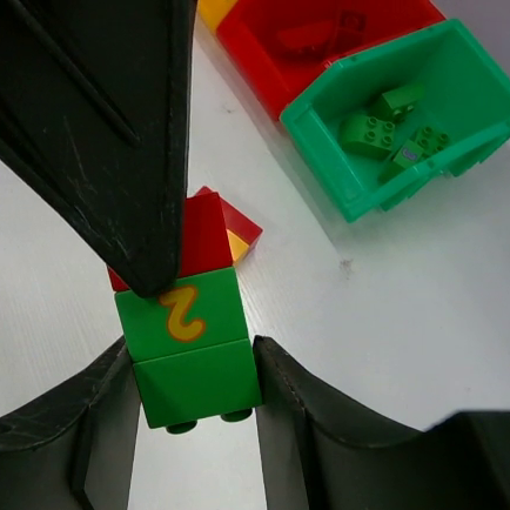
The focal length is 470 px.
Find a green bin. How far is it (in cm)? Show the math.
Pixel: (471, 100)
Opposite edges: (314, 171), (491, 58)
Size in pixels = sqrt((491 - 314)^2 + (171 - 58)^2) = 210 px
Real size: about 18.4 cm
Distance from the camera = focal length * real size / size in pixels = 470 * 18.4 / 210 = 41.2 cm
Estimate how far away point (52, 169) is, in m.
0.103
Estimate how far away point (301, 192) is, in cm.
43.4
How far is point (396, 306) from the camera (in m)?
0.401
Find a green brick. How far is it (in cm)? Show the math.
Pixel: (213, 381)
Opposite edges: (141, 397), (255, 371)
Size in pixels = sqrt((255 - 141)^2 + (397 - 371)^2) = 117 px
Real size: about 3.1 cm
Distance from the camera = focal length * real size / size in pixels = 470 * 3.1 / 117 = 12.5 cm
